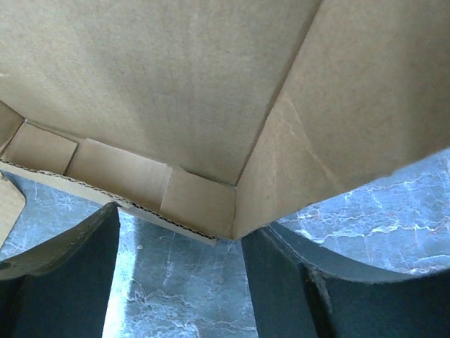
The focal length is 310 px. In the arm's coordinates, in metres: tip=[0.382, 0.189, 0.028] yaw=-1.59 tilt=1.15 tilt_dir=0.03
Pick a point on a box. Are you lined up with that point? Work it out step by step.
Box: at (209, 112)
Where the gripper would land, going straight down: (181, 211)
Offset right in the image ≈ 0.017 m
Offset up in the image ≈ 0.019 m
Image right, in the arm's axes = (cos(yaw), sin(yaw)) = (cos(-1.59), sin(-1.59)) = (-0.019, -1.000)
Image up, in the arm's axes = (-sin(yaw), cos(yaw)) = (1.000, -0.019)
Move = offset right · image right + offset up · image up = 0.017 · (-0.019, -1.000) + 0.019 · (1.000, -0.019) = (0.019, -0.017) m
Goal = tip + move = (0.382, 0.189) + (0.019, -0.017) = (0.401, 0.172) m
Length of the move = √(0.019² + (-0.017)²) = 0.025 m
Lined up (within 0.02 m)? 0.025 ≥ 0.02, so no
